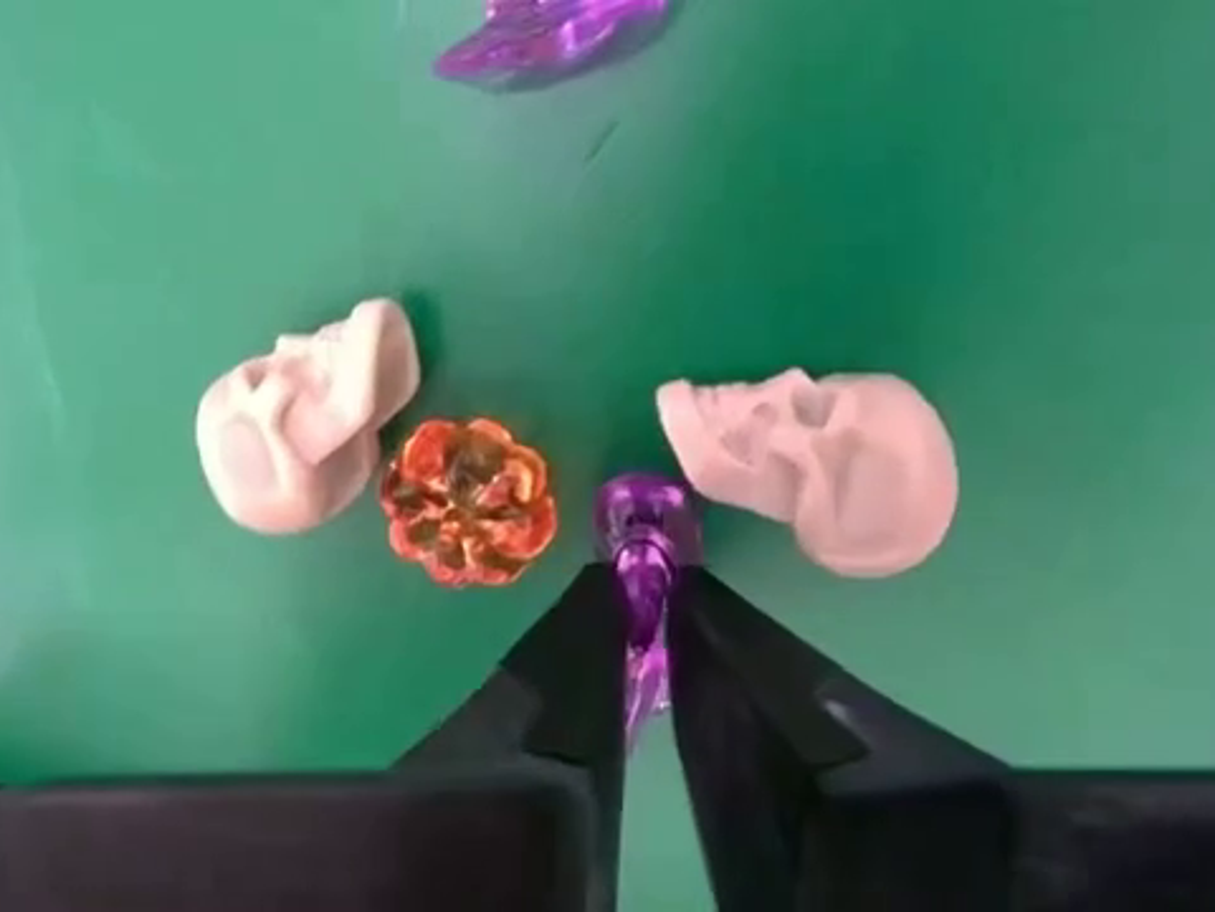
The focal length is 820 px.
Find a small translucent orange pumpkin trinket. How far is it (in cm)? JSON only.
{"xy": [469, 505], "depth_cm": 10.8}
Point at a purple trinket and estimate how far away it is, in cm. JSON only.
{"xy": [649, 533], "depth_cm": 10.8}
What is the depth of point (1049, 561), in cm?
11.2
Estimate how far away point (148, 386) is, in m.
0.115
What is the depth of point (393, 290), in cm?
10.6
